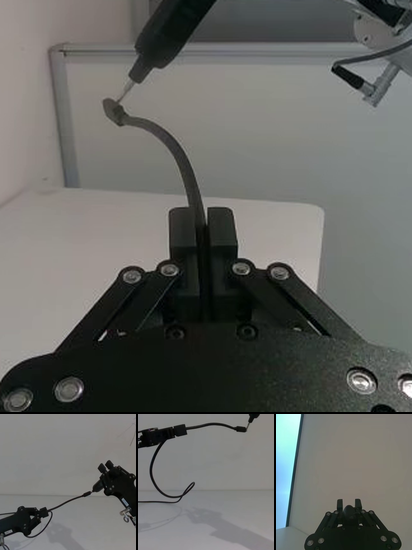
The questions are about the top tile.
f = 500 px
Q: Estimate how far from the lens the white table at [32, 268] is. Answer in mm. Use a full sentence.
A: The white table at [32, 268] is at a depth of 741 millimetres.
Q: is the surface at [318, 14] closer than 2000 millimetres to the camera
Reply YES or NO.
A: YES
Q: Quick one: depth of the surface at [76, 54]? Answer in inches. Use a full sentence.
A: The depth of the surface at [76, 54] is 39.9 inches.
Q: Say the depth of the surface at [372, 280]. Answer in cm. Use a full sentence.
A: From the viewpoint of this photo, the surface at [372, 280] is 103.6 centimetres away.
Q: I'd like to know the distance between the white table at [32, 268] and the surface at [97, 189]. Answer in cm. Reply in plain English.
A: Straight-line distance, the white table at [32, 268] to the surface at [97, 189]: 40.2 centimetres.
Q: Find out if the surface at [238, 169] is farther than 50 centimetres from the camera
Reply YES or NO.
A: YES
